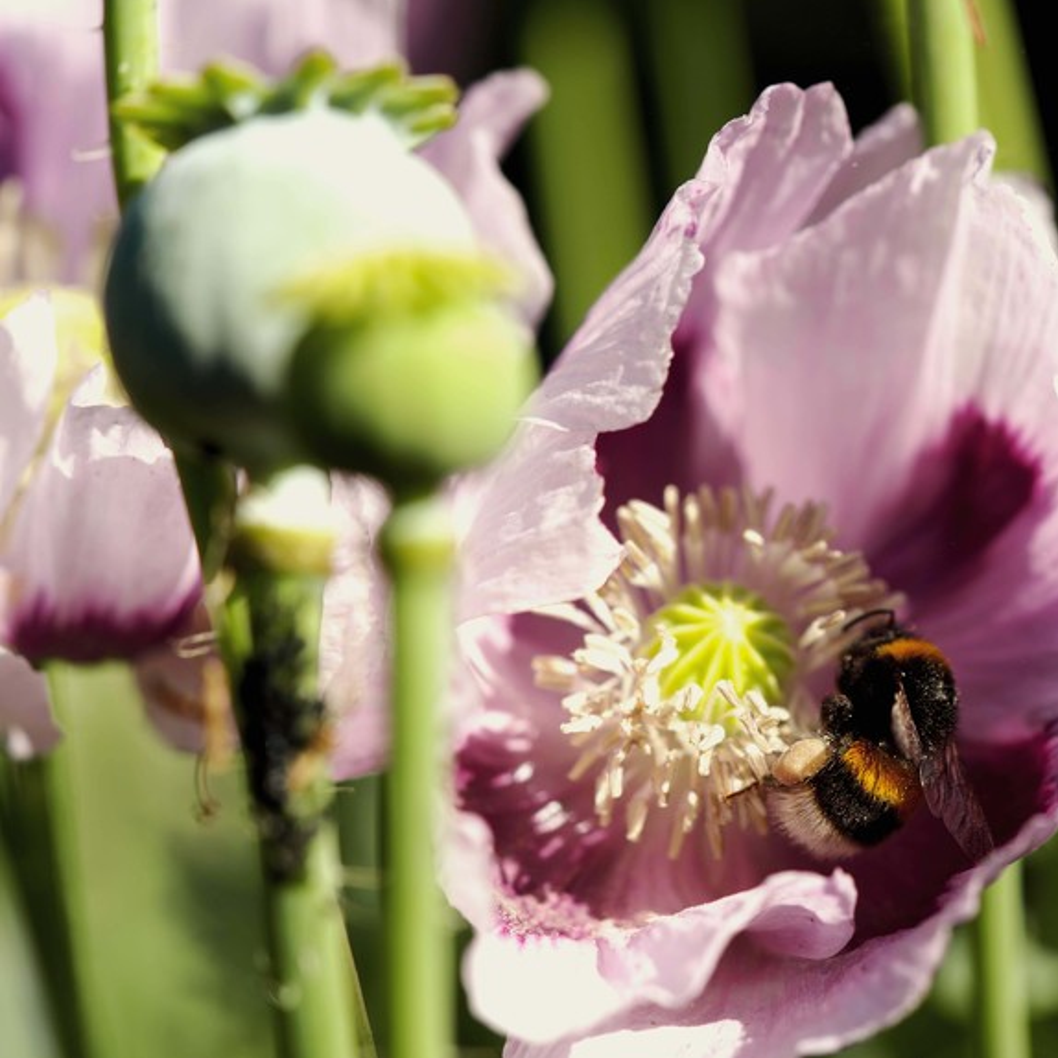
distance camera to the ruffled pink petal at <719, 225>: 0.365 m
the yellow-green stigma disc at <725, 644> distance to camera: 0.388 m
depth reading for the spot at <974, 596>: 0.387 m
